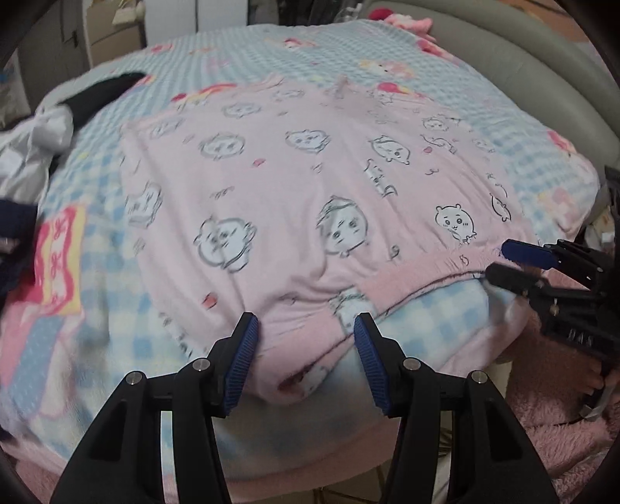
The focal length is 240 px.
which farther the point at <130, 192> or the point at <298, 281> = point at <130, 192>
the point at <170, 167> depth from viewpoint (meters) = 0.172
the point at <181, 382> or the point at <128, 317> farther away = point at <128, 317>
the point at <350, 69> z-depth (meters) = 0.451
